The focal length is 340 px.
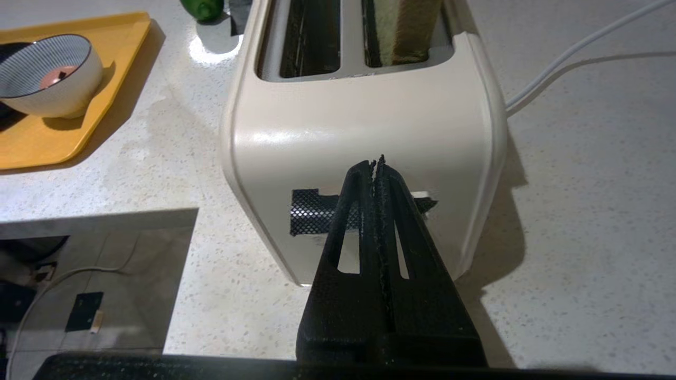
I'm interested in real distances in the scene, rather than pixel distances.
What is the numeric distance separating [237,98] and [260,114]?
0.052 feet

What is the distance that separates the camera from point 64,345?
1.180m

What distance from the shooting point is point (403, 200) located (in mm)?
102

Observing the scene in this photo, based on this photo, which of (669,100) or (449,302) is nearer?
(449,302)

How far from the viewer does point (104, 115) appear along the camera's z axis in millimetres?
435

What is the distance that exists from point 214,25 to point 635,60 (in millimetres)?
547

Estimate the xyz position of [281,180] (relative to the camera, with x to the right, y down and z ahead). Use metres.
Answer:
(-0.024, -0.004, 0.144)

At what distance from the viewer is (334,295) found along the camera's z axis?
0.078m

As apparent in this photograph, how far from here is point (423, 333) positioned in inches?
2.66

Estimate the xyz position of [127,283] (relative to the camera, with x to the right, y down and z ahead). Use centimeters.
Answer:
(-79.9, 35.5, 128.1)

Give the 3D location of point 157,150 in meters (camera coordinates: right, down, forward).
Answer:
(-0.207, -0.046, 0.387)

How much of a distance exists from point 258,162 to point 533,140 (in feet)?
0.956

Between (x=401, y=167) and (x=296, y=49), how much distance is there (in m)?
0.115

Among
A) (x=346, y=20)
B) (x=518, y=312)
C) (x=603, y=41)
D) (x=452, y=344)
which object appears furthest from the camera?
(x=603, y=41)

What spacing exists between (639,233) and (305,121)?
11.25 inches

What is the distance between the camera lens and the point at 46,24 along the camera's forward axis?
58.7 cm

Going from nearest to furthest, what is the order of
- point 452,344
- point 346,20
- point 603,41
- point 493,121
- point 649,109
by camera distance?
point 452,344
point 493,121
point 346,20
point 649,109
point 603,41

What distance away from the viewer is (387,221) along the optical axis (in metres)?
0.097

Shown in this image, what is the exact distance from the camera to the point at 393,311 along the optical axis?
0.072 metres

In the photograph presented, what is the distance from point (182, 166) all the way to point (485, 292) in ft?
1.045

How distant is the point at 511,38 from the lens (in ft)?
1.339

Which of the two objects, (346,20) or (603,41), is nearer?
(346,20)

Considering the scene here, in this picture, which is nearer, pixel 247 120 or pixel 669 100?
pixel 247 120
